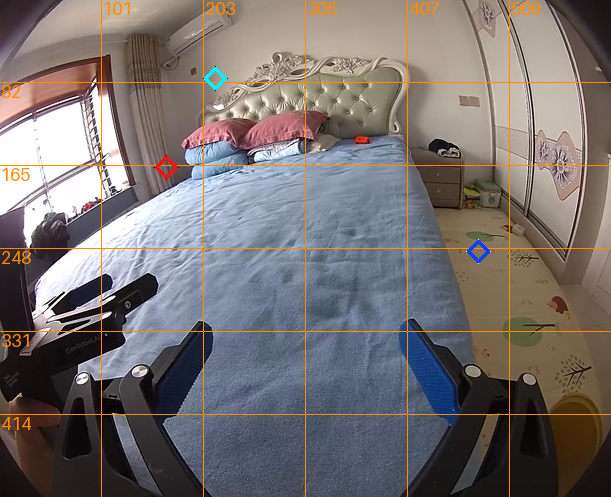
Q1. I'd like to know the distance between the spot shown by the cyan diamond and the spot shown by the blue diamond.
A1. Approximately 2.78m

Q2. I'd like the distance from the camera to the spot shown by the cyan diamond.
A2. Approximately 1.82m

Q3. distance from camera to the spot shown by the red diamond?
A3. Approximately 2.09m

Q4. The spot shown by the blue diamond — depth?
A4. Approximately 1.05m

